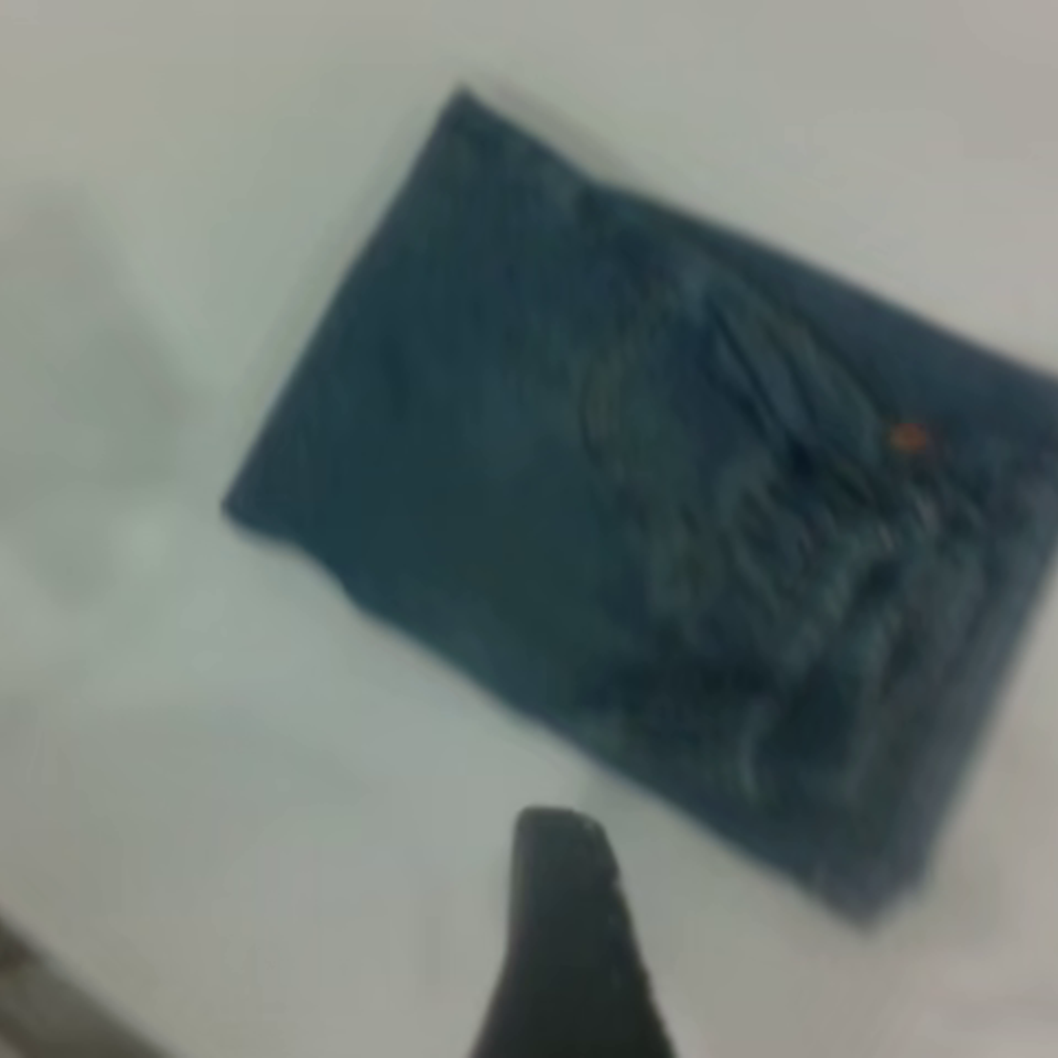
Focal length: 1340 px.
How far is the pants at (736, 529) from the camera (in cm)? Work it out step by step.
Physical size ~ 27.2 cm
Edge pixels: (328, 306), (1003, 675)
Size in pixels = sqrt((1003 - 328)**2 + (675 - 306)**2) = 769 px
Distance from the camera = focal length * physical size / size in pixels = 1340 * 27.2 / 769 = 47.4 cm
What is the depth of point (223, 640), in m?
0.518
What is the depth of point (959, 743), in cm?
46.4
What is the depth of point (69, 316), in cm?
54.7
